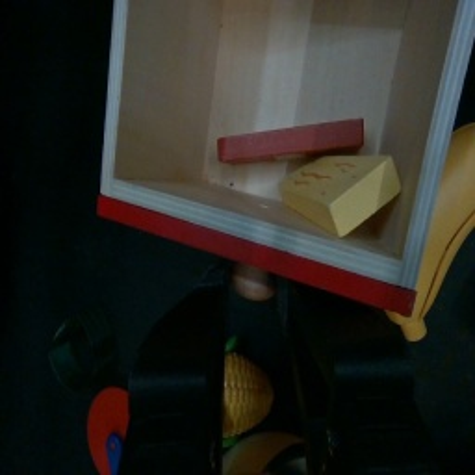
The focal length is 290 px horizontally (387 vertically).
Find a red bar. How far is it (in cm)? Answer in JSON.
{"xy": [292, 143], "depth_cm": 13.3}
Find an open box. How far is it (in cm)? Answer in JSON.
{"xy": [256, 82], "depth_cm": 15.1}
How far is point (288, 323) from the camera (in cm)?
11.9
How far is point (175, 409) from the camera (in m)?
0.071
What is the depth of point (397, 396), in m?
0.072
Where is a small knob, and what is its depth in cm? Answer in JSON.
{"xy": [251, 284], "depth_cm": 12.3}
